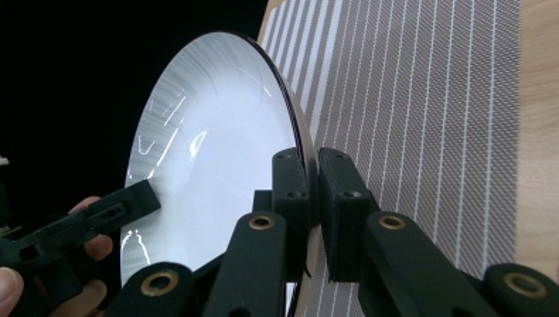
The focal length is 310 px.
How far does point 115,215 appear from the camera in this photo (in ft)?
0.665

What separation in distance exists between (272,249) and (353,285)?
0.165m

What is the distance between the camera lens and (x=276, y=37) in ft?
1.330

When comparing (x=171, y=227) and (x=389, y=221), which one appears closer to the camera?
(x=389, y=221)

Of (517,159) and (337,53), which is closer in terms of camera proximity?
(517,159)

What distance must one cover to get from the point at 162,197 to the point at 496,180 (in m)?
0.205

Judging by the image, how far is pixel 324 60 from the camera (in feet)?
1.004

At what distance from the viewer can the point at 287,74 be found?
0.354 meters

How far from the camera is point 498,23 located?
0.181 meters

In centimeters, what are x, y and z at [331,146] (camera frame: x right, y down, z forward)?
(4.4, -1.0, 26.0)

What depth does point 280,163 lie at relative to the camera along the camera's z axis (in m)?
0.093

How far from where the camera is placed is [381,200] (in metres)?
0.207

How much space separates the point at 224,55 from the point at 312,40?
0.634ft

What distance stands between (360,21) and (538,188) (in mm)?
204

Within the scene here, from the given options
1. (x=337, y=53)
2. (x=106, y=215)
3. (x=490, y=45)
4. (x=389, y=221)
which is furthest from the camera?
(x=337, y=53)

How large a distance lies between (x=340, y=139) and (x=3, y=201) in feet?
0.835

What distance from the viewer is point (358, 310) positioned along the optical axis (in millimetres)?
194

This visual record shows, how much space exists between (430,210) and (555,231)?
56 mm

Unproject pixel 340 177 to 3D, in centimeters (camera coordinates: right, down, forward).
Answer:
(1.6, 0.5, 8.3)

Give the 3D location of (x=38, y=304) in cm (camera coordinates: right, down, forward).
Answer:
(-14.4, 8.8, 18.6)

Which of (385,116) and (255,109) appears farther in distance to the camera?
(385,116)

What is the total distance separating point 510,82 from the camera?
16.6 centimetres

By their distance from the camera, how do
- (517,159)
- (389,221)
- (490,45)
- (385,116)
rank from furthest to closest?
(385,116)
(490,45)
(517,159)
(389,221)
